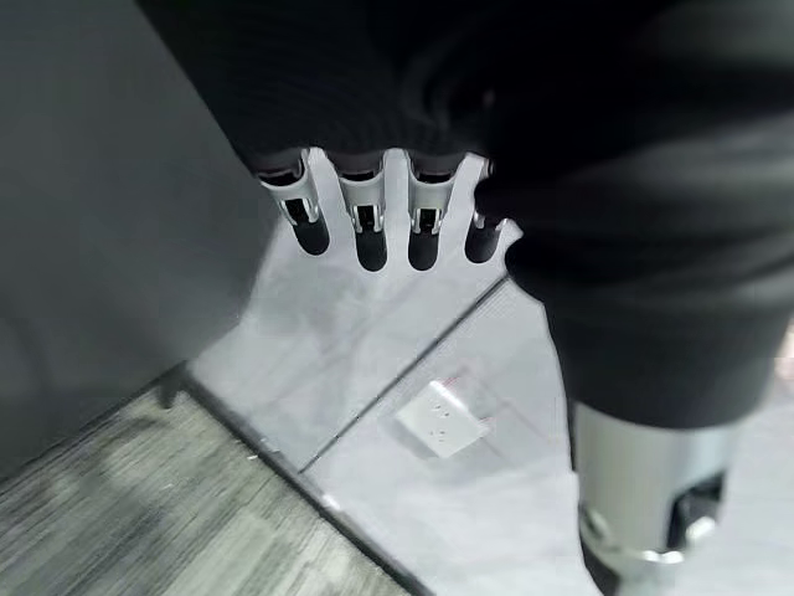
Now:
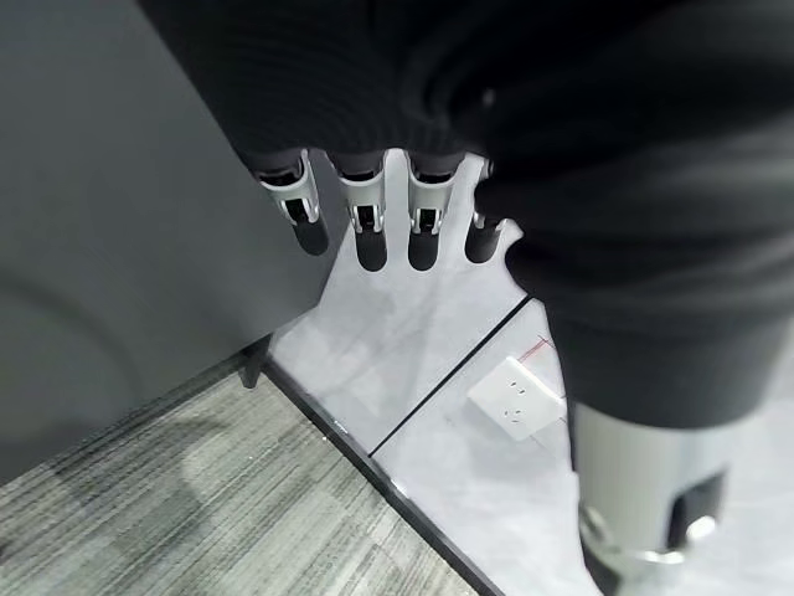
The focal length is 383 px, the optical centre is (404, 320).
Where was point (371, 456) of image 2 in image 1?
[302, 472]
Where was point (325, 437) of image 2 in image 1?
[254, 455]
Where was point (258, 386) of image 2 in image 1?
[176, 406]
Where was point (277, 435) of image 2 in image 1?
[199, 458]
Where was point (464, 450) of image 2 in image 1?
[394, 466]
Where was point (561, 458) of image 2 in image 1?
[481, 473]
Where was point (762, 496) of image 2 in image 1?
hidden
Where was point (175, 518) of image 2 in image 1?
[83, 560]
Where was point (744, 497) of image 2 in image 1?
hidden
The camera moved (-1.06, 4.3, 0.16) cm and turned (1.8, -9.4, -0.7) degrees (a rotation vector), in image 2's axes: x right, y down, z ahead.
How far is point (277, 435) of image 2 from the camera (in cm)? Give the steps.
Match in image 1: (199, 458)
Lens distortion: small
Corrected for the turn = (199, 458) rotated by (-1.8, 9.4, 0.7) degrees = (271, 460)
Parallax in y = 460 - 435 = 25 px
Pixels from centre = 460 - 320 = 140 px
Depth = (focal length × move down - pixels from centre × move ahead) / parallax = (383 × 4.3 - 140 × 0.16) / 25 = (1646.9 - 22.4) / 25 = 1624.5 / 25 = 65.0 cm
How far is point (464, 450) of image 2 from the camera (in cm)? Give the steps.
Match in image 1: (394, 466)
Lens distortion: small
Corrected for the turn = (394, 466) rotated by (-1.8, 9.4, 0.7) degrees = (456, 482)
Parallax in y = 482 - 450 = 32 px
Pixels from centre = 482 - 320 = 162 px
Depth = (focal length × move down - pixels from centre × move ahead) / parallax = (383 × 4.3 - 162 × 0.16) / 32 = (1646.9 - 25.92) / 32 = 1620.98 / 32 = 50.7 cm
